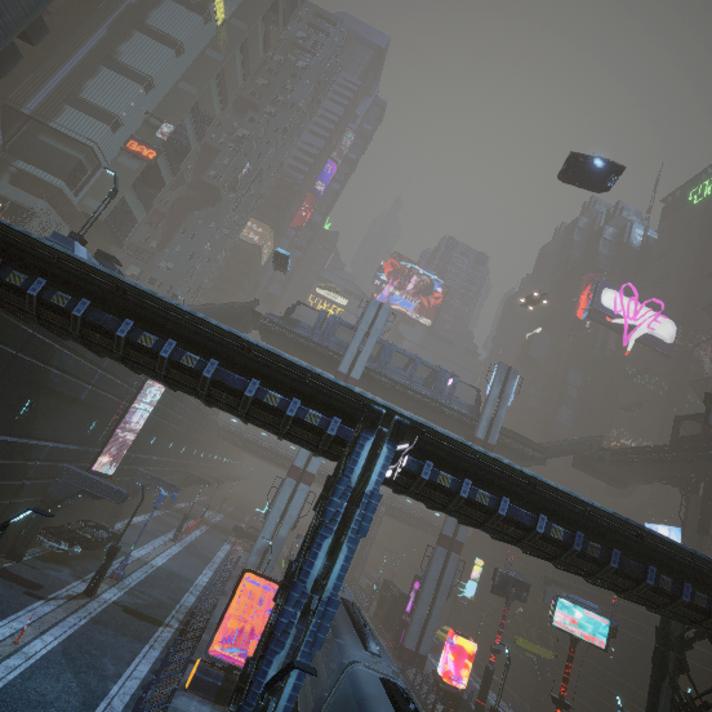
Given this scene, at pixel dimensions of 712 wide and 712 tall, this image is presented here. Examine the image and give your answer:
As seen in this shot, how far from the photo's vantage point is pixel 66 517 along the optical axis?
1018 inches

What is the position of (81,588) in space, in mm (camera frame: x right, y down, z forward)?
(-13994, 11940, 21045)

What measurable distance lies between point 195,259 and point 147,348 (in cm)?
5381

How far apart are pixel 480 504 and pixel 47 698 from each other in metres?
15.0

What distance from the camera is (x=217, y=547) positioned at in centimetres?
4228

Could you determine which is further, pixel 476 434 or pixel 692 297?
pixel 692 297

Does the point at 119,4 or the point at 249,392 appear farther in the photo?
the point at 119,4

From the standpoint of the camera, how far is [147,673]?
16431mm

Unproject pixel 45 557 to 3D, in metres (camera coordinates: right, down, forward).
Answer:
(-17.02, 11.13, 22.69)

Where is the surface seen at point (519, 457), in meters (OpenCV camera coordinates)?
(16.64, 10.39, 41.53)

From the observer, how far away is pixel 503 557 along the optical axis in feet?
161

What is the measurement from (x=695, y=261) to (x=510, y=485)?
238 ft

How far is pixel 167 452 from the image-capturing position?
4040cm

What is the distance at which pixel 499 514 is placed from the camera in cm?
1248

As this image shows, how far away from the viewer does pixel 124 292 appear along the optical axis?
1224 centimetres

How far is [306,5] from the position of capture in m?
78.8

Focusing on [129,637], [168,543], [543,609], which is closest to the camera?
[129,637]

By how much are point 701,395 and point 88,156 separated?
249 ft

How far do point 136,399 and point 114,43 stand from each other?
138 ft

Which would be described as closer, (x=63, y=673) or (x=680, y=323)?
(x=63, y=673)

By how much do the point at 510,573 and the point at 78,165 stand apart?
51.7 meters

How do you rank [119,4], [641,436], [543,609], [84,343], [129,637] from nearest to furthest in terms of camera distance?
[84,343] < [129,637] < [543,609] < [119,4] < [641,436]

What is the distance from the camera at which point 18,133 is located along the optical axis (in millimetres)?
40805
